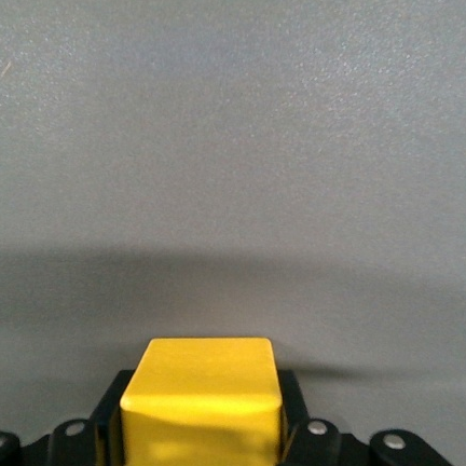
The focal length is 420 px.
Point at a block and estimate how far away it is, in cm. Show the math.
Position in the image: (201, 414)
Opposite edges: (122, 422), (283, 422)
Size in pixels = 283 - 122 = 161 px
True size ≈ 4.9 cm
Depth = focal length · true size / size in pixels = 420 · 4.9 / 161 = 12.8 cm
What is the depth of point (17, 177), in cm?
16.6
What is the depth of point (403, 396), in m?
0.176
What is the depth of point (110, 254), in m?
0.170
